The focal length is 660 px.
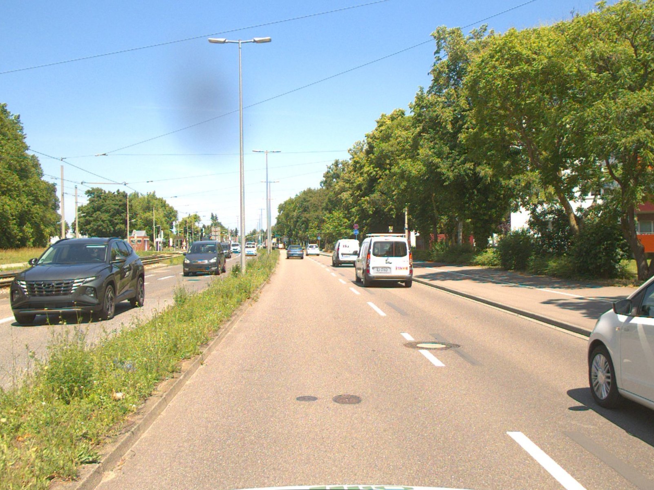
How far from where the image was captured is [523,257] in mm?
31240

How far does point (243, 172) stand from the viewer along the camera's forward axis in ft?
80.7

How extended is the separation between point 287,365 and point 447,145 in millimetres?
31322

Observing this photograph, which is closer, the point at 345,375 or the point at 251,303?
the point at 345,375

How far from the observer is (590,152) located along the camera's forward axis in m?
19.8

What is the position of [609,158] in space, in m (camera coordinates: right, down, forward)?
(9.19, -2.69, 21.47)

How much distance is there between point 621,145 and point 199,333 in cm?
1368

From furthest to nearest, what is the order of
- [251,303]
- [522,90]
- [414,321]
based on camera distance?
1. [522,90]
2. [251,303]
3. [414,321]

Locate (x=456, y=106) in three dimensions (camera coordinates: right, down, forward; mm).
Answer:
(7227, -7392, 36879)

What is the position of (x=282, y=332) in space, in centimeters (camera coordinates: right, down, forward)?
(-76, 145, 1137)

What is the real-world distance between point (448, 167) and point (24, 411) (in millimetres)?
32979

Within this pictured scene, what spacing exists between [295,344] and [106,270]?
5.75 m

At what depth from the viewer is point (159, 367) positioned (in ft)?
22.4

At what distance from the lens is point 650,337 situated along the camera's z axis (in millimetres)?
5549

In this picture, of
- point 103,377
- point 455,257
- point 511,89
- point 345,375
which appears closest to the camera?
point 103,377

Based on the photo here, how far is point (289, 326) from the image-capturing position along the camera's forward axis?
12460mm

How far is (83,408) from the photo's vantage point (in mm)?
4888

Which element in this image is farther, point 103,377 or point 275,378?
point 275,378

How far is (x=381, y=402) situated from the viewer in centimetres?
637

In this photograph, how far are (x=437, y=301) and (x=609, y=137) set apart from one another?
686 centimetres

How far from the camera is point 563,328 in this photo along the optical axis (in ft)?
39.4

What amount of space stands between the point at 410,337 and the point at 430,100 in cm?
2801

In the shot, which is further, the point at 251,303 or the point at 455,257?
the point at 455,257
